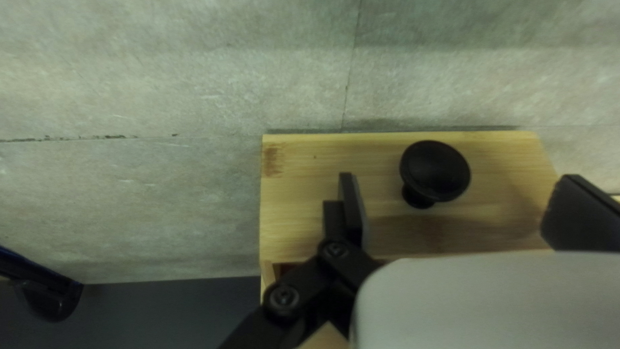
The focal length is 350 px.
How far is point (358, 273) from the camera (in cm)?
9.6
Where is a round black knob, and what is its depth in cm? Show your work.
Location: (436, 174)
Edges: (401, 176), (469, 170)
Size in the image = sqrt((469 - 401)**2 + (176 - 170)**2) = 68 px
True size ~ 3.1 cm
Depth = focal length * true size / size in the image = 350 * 3.1 / 68 = 16.0 cm
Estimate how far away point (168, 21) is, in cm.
13.5
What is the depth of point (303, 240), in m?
0.16
